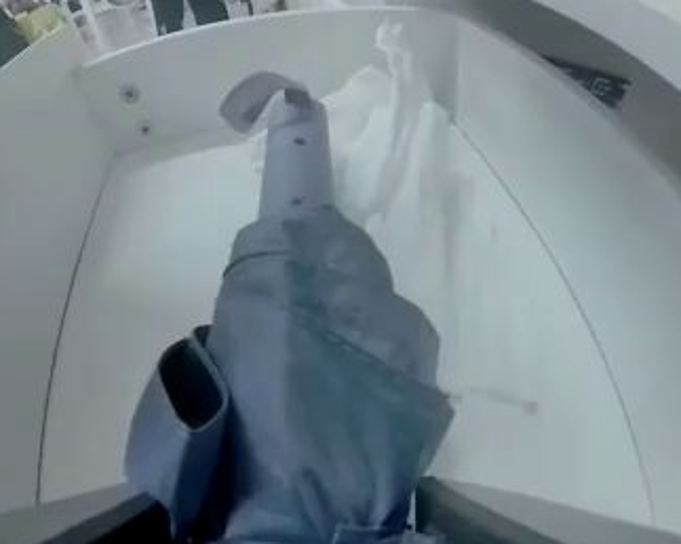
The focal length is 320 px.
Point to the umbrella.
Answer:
(308, 359)

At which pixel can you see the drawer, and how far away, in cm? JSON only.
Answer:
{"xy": [138, 279], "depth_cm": 16.7}

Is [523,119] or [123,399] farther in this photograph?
[523,119]

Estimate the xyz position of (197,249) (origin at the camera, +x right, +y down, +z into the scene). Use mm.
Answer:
(-83, -15, 178)

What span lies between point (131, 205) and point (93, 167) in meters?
0.055

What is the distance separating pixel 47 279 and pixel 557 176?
0.296 m

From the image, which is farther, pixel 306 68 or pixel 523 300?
pixel 306 68

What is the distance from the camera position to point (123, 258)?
0.176m

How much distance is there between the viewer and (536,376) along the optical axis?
146 mm

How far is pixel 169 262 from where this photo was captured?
0.568ft

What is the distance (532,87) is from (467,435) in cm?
18.7

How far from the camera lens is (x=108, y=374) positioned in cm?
13.5

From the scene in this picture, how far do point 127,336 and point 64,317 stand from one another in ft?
0.184

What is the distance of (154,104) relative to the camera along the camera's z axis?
218 millimetres

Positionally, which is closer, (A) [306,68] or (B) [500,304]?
(B) [500,304]

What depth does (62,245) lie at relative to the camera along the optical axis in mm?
164

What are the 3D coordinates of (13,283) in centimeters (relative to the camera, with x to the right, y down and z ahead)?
(-17.2, -0.1, 12.0)

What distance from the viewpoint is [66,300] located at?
15.9cm

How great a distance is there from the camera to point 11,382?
0.105 meters
